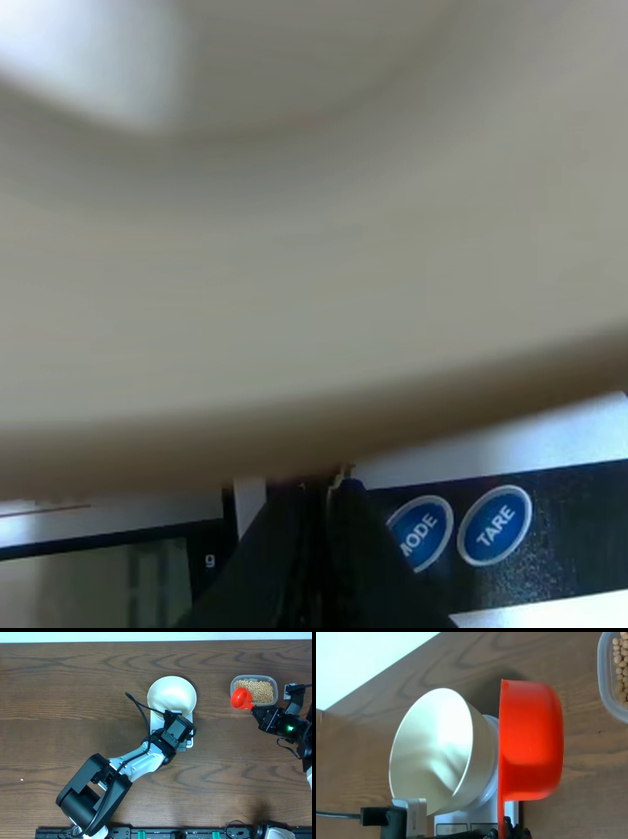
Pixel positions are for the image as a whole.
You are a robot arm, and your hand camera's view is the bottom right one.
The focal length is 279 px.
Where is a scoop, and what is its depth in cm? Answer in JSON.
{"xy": [529, 739], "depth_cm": 9.1}
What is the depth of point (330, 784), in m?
0.795
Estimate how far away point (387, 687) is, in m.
0.690
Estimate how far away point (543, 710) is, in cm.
9.4
